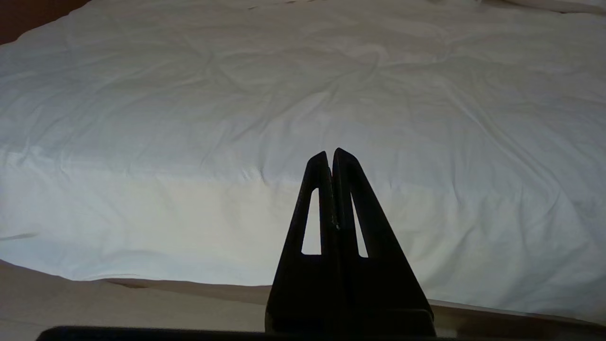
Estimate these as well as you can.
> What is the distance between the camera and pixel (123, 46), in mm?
Seen from the camera, pixel (123, 46) lies at a depth of 604mm.
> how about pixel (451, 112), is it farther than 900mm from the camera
no
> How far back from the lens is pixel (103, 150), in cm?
Pixel (103, 150) lies at roughly 41.3cm from the camera.
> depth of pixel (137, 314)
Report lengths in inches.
The distance between the lens and pixel (137, 314) is 30.6in.
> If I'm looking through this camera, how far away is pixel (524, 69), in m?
Pixel (524, 69) lies at roughly 0.496m from the camera.
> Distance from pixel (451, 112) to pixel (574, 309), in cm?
Measured in 3D, the distance from pixel (574, 309) to pixel (451, 112) is 32.9cm.
